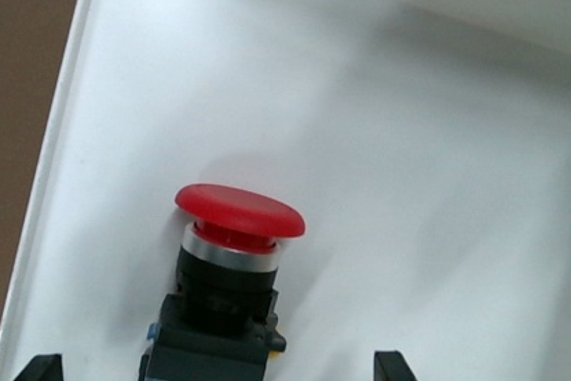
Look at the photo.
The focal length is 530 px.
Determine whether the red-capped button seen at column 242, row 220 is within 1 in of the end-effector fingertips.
No.
